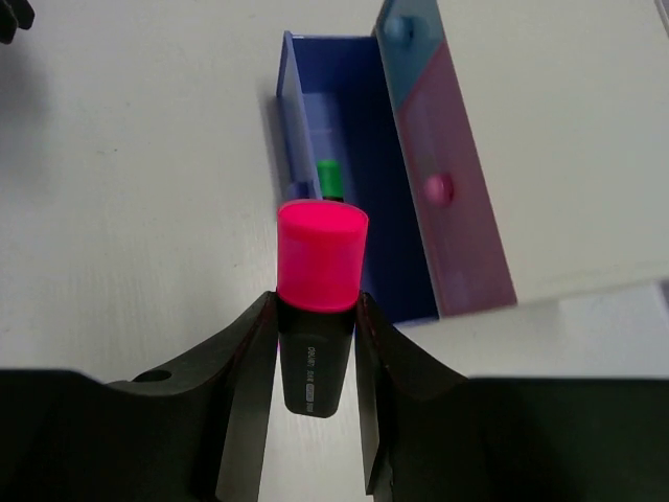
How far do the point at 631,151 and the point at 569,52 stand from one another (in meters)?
0.069

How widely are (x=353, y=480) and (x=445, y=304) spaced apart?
0.155 m

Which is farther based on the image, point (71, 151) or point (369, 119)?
point (369, 119)

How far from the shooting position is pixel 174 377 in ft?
0.240

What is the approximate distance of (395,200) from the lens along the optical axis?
36.8 centimetres

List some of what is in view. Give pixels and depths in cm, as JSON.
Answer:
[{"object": "green-ended marker", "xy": [330, 178], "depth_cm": 33.7}, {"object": "drawer", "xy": [387, 241], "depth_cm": 35.7}]

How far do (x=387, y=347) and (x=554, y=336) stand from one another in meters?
0.345

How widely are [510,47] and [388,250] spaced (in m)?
0.177

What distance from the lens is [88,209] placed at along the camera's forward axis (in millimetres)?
309

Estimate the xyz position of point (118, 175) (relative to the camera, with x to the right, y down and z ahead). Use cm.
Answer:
(-17.1, -6.5, 32.1)

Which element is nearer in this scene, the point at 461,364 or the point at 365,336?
the point at 365,336

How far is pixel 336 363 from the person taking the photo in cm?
14.3

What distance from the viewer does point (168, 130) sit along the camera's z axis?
339mm

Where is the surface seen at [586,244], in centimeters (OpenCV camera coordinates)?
(12.8, -0.7, 20.7)

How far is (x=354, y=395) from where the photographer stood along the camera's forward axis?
0.322 m

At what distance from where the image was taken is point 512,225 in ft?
0.654

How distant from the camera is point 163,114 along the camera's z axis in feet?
1.119

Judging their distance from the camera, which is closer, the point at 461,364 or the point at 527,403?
the point at 527,403
